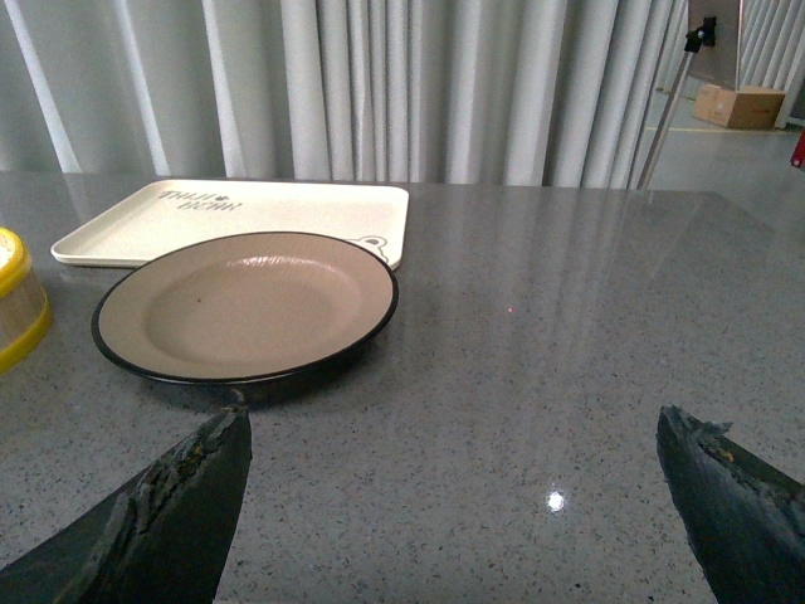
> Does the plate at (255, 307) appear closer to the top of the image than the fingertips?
yes
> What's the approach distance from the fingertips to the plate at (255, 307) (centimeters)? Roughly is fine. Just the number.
29
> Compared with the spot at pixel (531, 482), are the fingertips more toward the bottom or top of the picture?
top
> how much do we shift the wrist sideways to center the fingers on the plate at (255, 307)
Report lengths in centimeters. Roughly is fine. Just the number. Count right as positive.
-13
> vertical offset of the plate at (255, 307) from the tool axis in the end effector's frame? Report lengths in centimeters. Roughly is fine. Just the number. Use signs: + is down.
14
